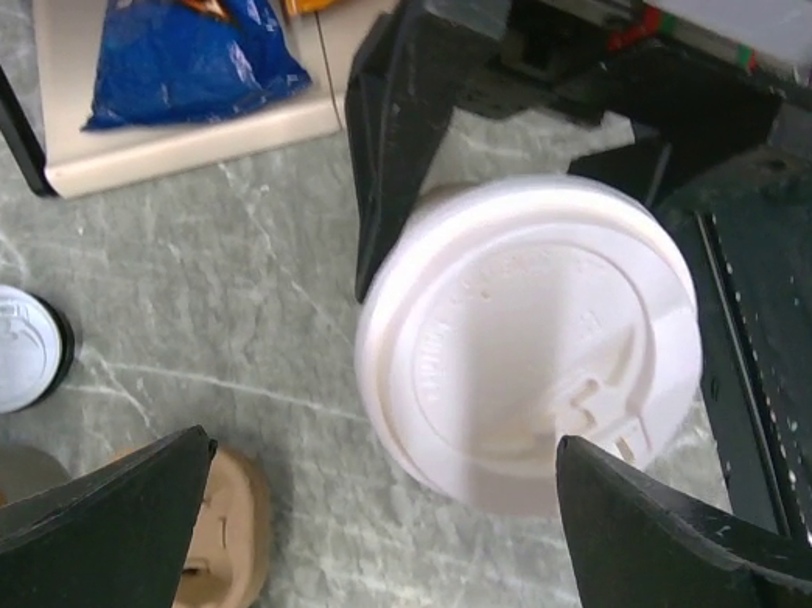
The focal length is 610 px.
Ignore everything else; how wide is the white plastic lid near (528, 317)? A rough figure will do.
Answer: 8 centimetres
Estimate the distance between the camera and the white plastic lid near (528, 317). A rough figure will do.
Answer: 15 centimetres
